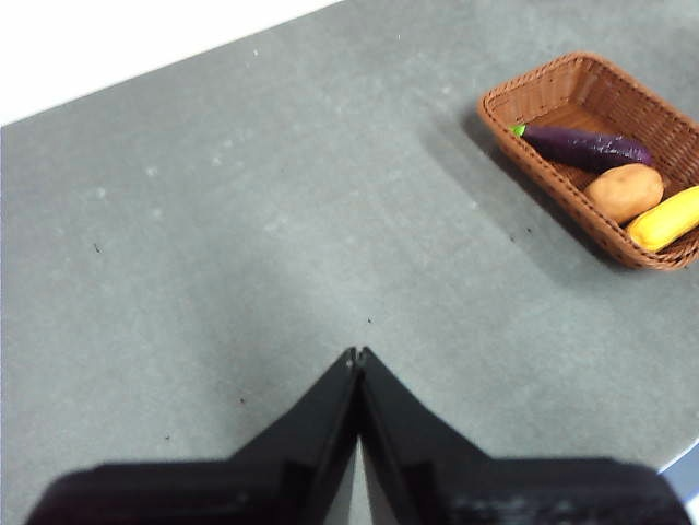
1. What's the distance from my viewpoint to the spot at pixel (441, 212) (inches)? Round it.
23
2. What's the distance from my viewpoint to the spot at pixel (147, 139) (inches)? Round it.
26
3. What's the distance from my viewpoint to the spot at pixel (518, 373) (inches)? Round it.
19
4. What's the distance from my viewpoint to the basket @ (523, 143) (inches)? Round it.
22
